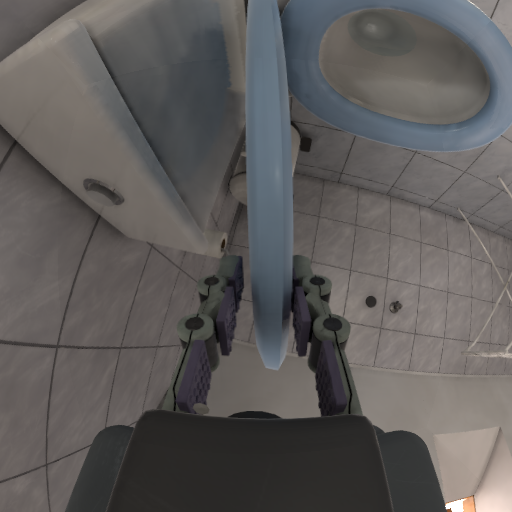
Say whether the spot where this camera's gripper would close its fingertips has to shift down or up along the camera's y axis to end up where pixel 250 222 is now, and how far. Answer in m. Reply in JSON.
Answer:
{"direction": "up", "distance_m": 0.032}

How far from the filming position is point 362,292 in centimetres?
114.2

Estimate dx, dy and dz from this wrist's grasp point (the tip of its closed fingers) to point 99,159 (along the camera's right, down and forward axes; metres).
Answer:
(-0.150, -0.107, 0.052)

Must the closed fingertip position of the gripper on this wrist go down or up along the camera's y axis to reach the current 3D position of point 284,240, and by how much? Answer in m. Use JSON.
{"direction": "up", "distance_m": 0.024}

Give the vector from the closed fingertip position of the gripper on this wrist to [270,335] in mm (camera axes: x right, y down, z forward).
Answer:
(2, 22, -16)

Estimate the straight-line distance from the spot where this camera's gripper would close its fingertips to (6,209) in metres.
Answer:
0.310

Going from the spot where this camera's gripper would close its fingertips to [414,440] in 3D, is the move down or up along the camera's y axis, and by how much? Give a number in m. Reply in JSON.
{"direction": "down", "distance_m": 0.021}

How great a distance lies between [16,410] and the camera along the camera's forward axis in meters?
0.199

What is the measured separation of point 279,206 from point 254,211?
0.042ft

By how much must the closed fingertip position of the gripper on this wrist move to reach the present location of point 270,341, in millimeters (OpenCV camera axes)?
(3, 27, -12)

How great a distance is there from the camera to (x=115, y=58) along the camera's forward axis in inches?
4.91

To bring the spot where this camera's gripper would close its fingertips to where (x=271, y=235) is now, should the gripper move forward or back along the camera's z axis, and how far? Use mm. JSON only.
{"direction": "back", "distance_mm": 40}

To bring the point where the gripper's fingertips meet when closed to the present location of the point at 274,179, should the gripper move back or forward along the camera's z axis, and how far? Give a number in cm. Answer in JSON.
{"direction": "back", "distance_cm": 4.6}

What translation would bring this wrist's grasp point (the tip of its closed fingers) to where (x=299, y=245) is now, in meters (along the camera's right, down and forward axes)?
(0.210, -0.070, 1.097)

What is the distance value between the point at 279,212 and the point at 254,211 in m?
0.012

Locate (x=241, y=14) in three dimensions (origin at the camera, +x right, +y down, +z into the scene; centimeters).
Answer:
(-2.4, -40.8, 28.7)

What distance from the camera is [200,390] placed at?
78 mm

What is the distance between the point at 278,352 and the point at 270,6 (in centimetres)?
19.5

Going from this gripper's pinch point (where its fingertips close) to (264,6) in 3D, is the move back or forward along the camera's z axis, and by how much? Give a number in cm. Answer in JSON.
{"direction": "back", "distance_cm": 4.8}

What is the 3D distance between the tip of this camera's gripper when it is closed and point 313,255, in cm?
111.1
